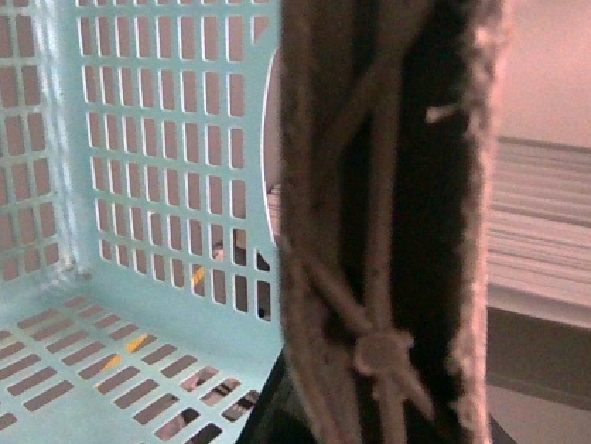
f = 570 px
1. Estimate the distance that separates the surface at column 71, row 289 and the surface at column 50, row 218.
4.5 centimeters
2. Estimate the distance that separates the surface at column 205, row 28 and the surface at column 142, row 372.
17.4 centimeters
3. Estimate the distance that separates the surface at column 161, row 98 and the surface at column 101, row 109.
4.5 centimeters
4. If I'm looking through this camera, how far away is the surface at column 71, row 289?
34.7 centimeters
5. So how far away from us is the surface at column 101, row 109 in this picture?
31.9 centimeters
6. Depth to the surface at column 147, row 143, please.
31.6 centimeters
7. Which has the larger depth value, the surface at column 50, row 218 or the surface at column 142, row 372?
the surface at column 50, row 218
